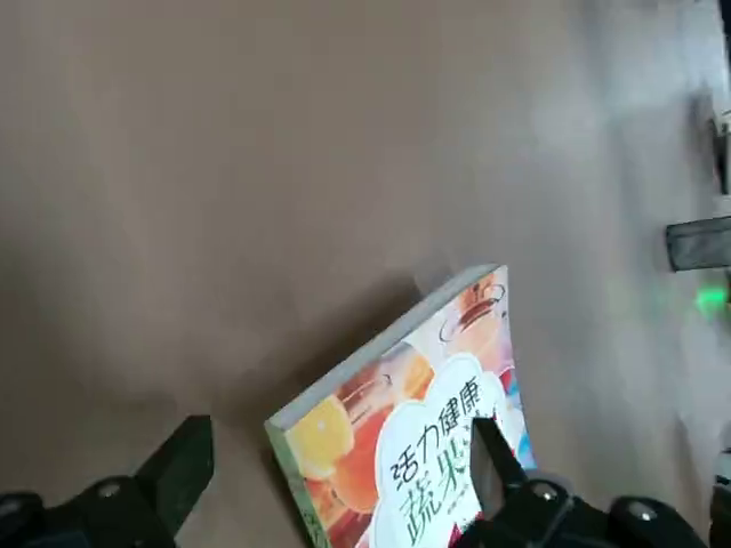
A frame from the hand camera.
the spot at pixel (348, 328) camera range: 246 millimetres
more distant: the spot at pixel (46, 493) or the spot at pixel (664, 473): the spot at pixel (664, 473)
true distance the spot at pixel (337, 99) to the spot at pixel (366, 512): 217 millimetres
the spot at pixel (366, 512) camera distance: 202 millimetres
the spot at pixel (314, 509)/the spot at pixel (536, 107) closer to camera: the spot at pixel (314, 509)
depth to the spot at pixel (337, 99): 254 millimetres
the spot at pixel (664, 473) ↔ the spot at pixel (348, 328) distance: 595 millimetres
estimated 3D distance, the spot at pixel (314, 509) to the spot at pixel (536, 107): 413 millimetres
